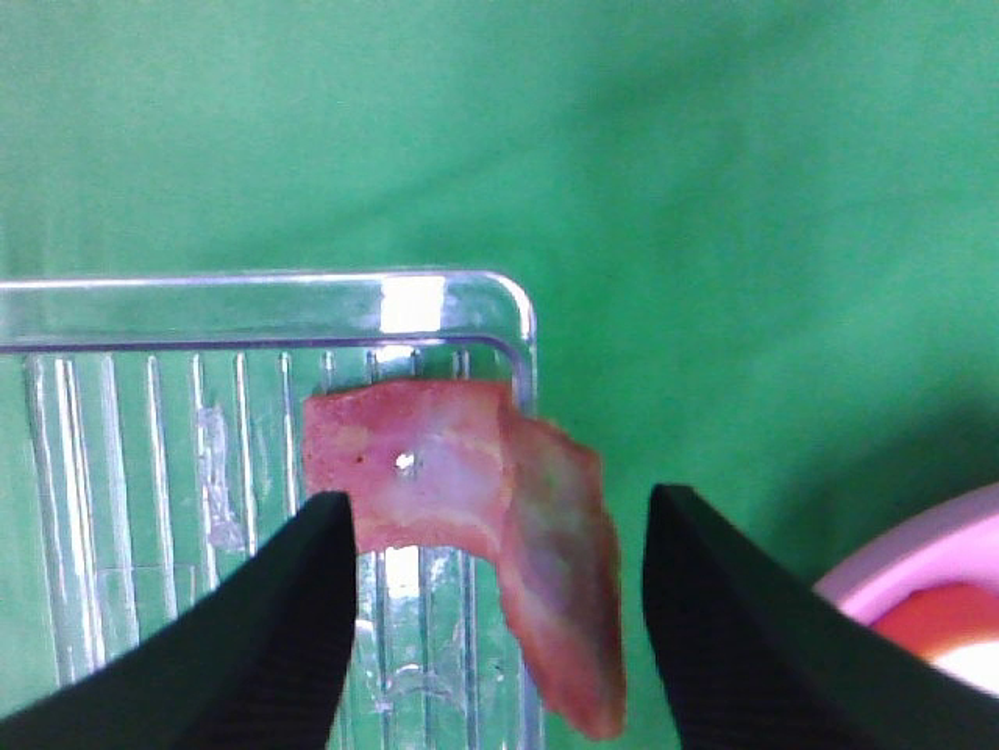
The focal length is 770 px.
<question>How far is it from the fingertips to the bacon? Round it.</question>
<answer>7cm.</answer>
